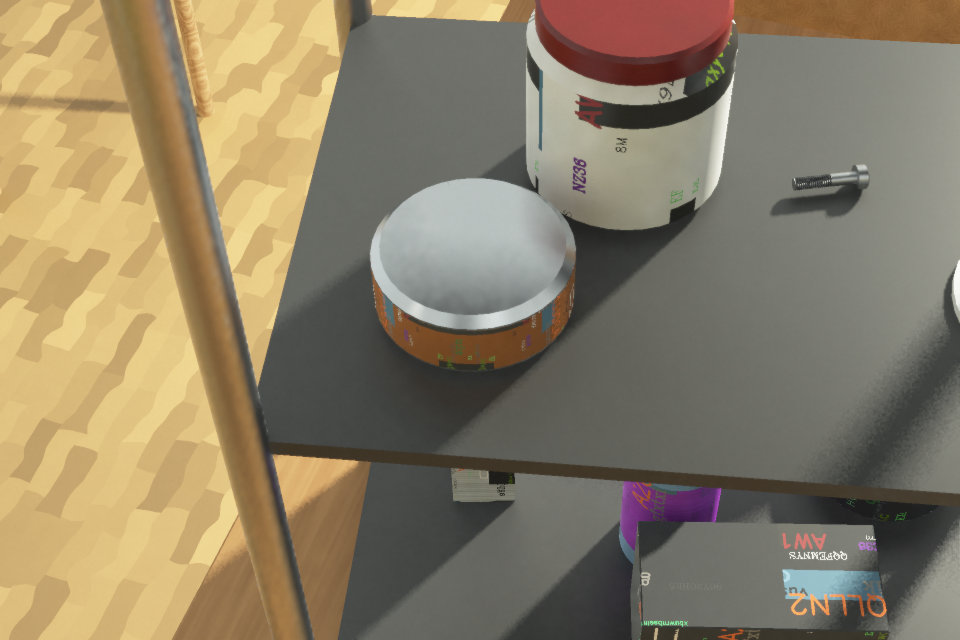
Q1. At what distance from the camera does the bolt at (835, 179) appear?
A1. Maybe 66.9cm.

Q2. At what distance from the camera does the box at (756, 582) appear?
A2. Maybe 77.4cm.

Q3. At what distance from the camera does the can at (473, 274) appear?
A3. Maybe 60.0cm.

Q4. At what distance from the camera does the spot at (584, 111) appear?
A4. Maybe 60.9cm.

Q5. At what distance from the camera does the spot at (719, 397) appear?
A5. Maybe 60.1cm.

Q6. At what distance from the camera does the spot at (623, 50) appear?
A6. Maybe 59.0cm.

Q7. Does the spot at (448, 534) lie beyond 150cm of the camera? Answer yes or no.
A7. No

Q8. Which is farther from the spot the photo was taken from, the spot at (625, 596) or the spot at (106, 453)?
A8. The spot at (106, 453) is farther.

